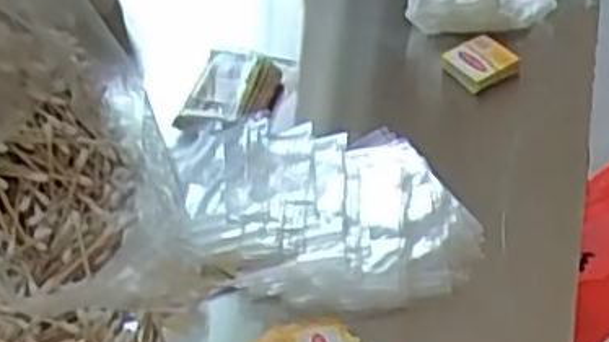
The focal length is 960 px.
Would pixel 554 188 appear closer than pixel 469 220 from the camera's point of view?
No

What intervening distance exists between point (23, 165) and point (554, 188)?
36.5 cm

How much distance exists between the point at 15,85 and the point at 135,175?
0.309 feet

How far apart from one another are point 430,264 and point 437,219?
3.3 cm

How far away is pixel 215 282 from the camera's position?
0.569 meters

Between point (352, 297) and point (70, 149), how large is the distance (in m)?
0.212

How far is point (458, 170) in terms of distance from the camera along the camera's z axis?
0.688 m

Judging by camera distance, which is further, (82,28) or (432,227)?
(82,28)

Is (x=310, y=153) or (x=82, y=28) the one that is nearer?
(x=310, y=153)

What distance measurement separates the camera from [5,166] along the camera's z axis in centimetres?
61.3

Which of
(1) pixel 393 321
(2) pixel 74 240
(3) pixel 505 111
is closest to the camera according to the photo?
(1) pixel 393 321

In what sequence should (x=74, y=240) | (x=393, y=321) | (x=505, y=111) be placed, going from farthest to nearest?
1. (x=505, y=111)
2. (x=74, y=240)
3. (x=393, y=321)

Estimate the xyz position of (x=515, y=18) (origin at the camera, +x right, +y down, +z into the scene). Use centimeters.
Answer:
(16.1, -11.7, 72.4)

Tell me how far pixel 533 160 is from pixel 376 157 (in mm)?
143

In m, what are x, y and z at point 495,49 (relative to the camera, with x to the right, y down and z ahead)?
(0.140, -0.089, 0.693)

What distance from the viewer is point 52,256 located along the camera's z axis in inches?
23.20

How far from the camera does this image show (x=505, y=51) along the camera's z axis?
693 mm

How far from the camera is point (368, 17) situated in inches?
29.44

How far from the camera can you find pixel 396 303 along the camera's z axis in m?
0.545

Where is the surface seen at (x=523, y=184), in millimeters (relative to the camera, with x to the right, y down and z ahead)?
(161, 10, 692)

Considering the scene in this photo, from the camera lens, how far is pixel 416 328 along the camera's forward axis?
0.542m

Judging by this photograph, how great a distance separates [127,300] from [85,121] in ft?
0.490

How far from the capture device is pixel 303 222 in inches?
22.75
